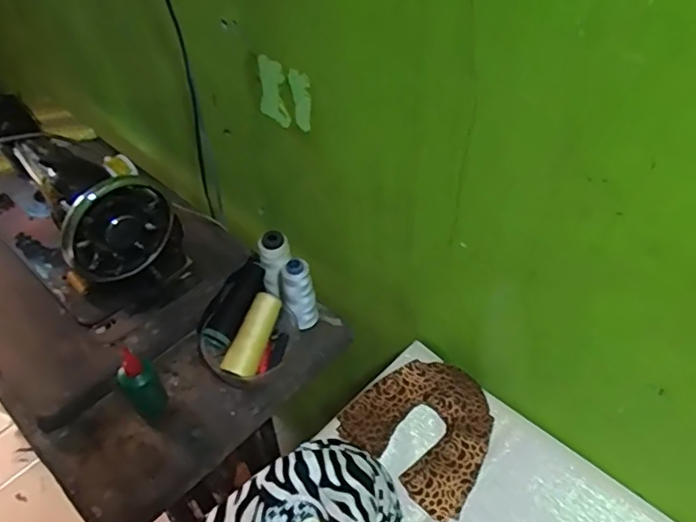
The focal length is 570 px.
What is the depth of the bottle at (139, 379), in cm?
70.3
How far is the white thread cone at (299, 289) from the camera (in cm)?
76.5
